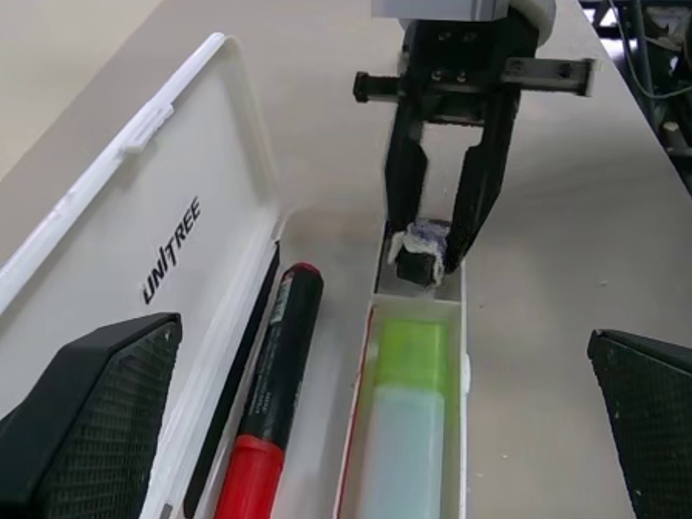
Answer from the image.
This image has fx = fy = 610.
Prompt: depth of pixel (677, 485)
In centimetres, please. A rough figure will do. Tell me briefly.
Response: About 8 cm from the camera.

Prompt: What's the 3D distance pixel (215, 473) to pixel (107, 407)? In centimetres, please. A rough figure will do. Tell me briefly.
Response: Estimated: 14 cm.

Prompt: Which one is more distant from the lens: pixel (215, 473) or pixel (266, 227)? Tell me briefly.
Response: Pixel (266, 227) is more distant.

